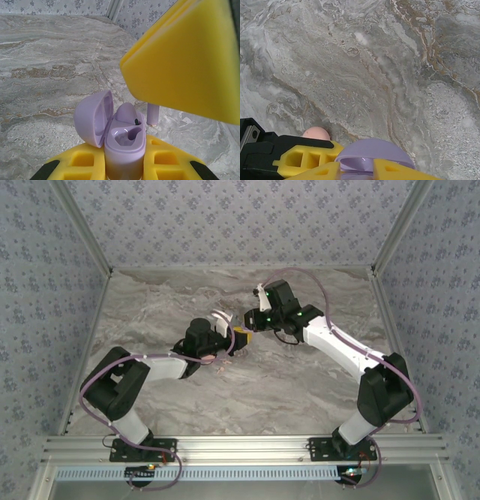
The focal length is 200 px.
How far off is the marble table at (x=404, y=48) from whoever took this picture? 294 mm
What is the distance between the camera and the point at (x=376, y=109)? 287 mm
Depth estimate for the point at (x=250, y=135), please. 142 mm
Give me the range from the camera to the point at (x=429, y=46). 280 mm
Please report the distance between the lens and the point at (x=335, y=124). 308 mm
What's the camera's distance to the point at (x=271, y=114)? 368 mm
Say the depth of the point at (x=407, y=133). 261 mm
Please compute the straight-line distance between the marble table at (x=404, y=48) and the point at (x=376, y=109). 99 mm
